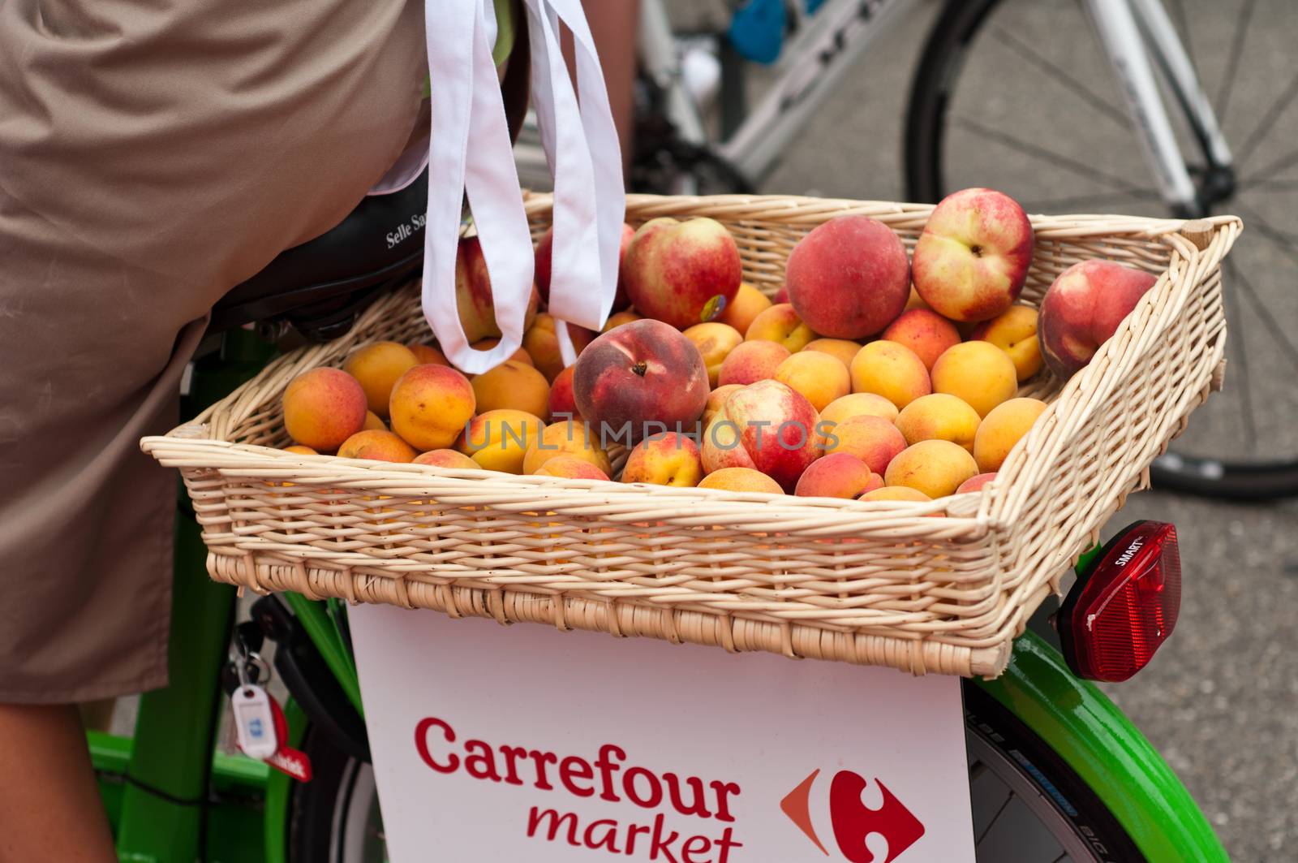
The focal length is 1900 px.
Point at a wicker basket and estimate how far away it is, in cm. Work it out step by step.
Pixel: (711, 530)
Opposite edges: (213, 546), (1218, 382)
Size in pixels = sqrt((1218 - 213)^2 + (546 - 382)^2) = 1018 px
Physical size ≈ 51.2 cm
Depth = focal length * physical size / size in pixels = 1900 * 51.2 / 1018 = 95.6 cm
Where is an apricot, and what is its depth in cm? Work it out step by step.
Pixel: (837, 477)
Opposite edges: (798, 481), (882, 477)
Size in pixels = sqrt((882 - 798)^2 + (481 - 477)^2) = 84 px
Physical size ≈ 4.4 cm
Depth = focal length * physical size / size in pixels = 1900 * 4.4 / 84 = 99.5 cm
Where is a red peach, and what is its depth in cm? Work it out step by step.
Pixel: (848, 277)
Opposite edges: (798, 315), (900, 239)
Size in pixels = sqrt((900 - 798)^2 + (315 - 239)^2) = 127 px
Physical size ≈ 7.6 cm
Depth = focal length * physical size / size in pixels = 1900 * 7.6 / 127 = 113.7 cm
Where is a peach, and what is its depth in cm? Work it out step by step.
Pixel: (973, 255)
Opposite edges: (949, 317), (997, 192)
Size in pixels = sqrt((997 - 949)^2 + (317 - 192)^2) = 134 px
Physical size ≈ 8.0 cm
Depth = focal length * physical size / size in pixels = 1900 * 8.0 / 134 = 113.4 cm
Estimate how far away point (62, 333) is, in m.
1.044
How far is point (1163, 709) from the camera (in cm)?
168.9
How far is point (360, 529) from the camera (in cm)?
98.2
